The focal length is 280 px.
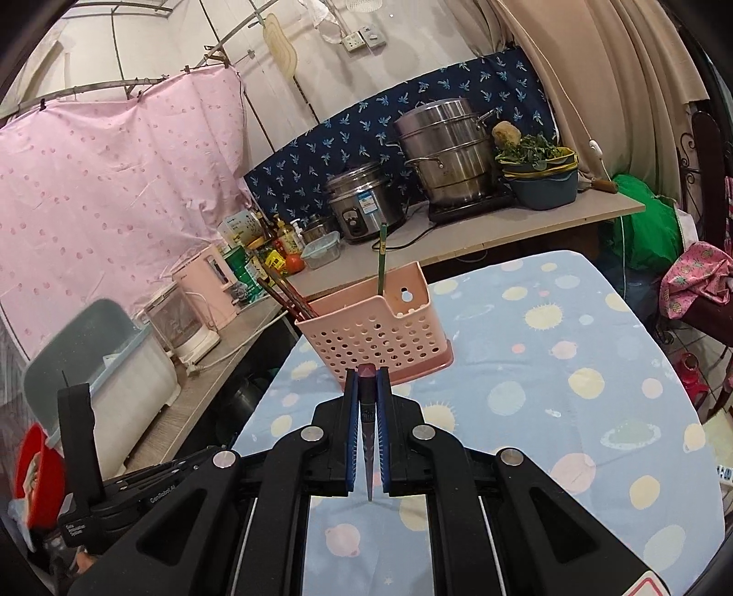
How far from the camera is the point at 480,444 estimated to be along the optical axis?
0.265m

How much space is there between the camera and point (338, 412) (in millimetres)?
89

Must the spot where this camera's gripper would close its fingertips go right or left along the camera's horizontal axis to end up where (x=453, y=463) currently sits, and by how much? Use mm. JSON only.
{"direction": "right", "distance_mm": 20}

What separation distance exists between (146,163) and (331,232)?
2.841 ft

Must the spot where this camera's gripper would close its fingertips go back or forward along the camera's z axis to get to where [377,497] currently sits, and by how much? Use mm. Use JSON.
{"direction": "forward", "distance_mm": 134}

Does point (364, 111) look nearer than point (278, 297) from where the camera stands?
No

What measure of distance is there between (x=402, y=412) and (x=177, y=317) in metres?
0.934

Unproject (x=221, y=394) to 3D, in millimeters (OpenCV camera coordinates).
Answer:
(-427, 252, 718)

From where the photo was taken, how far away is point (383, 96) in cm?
91.3

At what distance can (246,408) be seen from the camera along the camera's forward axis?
0.717 meters

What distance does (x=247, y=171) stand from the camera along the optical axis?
4.174 feet

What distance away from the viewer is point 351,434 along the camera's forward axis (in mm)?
79

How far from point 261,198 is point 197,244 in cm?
48.1

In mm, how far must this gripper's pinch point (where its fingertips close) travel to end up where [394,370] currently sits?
281

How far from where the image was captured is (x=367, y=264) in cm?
80.9

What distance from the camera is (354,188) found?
3.006 feet

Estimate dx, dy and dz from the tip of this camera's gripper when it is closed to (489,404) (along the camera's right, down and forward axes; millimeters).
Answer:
(143, 77, 173)

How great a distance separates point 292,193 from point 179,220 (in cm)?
57.2

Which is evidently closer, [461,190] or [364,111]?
[461,190]

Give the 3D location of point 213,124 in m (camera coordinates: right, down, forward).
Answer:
(-0.734, -0.866, 0.986)

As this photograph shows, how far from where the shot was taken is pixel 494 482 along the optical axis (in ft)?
0.193

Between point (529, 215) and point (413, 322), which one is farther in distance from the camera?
point (529, 215)

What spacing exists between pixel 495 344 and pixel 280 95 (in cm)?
143.7

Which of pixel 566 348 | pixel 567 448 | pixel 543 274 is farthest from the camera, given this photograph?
pixel 543 274

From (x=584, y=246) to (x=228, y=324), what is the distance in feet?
3.614

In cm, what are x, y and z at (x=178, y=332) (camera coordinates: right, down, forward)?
(-60.7, 7.7, 76.2)

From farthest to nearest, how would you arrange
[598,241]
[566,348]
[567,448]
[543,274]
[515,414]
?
[598,241], [543,274], [566,348], [515,414], [567,448]
